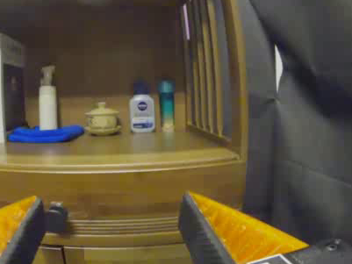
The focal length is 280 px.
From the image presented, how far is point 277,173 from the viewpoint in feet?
3.33

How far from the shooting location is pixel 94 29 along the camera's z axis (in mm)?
658

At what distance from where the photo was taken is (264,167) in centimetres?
106.5

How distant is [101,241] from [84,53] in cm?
52.0

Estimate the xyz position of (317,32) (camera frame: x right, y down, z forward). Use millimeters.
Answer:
(437, -303, 710)

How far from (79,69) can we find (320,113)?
0.73 metres

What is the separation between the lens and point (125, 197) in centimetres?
38.3

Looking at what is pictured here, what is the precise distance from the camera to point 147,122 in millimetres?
688

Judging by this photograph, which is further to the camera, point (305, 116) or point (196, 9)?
point (305, 116)

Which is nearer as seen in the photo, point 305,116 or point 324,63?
point 324,63

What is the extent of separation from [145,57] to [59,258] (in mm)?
562

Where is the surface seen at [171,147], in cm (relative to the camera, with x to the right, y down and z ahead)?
(-0.7, 3.2, 50.4)

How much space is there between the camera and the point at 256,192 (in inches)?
42.51

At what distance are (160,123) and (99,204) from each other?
38.2cm

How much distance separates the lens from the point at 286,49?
899 mm

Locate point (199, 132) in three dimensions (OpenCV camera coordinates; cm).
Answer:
(5.2, 0.1, 62.0)

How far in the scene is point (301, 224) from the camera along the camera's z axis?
2.832ft

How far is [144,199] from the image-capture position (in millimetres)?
388

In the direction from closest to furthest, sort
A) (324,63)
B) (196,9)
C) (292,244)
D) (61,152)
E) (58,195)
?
(292,244) → (58,195) → (61,152) → (196,9) → (324,63)

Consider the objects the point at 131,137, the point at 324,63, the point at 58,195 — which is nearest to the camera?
the point at 58,195

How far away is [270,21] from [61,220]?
97.2 centimetres

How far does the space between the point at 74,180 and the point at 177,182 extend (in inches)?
5.55

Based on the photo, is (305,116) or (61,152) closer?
(61,152)
